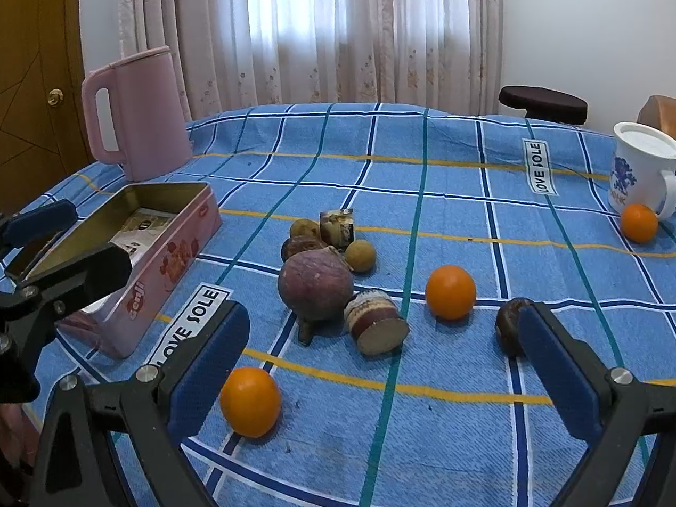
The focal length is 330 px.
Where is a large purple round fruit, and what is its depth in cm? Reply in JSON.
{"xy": [315, 284], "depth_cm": 19.5}
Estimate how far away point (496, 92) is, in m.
2.332
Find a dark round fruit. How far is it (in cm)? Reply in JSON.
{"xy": [508, 321], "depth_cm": 18.7}
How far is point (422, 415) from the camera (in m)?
0.154
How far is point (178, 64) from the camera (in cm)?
88.2
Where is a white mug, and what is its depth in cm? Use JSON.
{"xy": [643, 173], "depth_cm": 27.9}
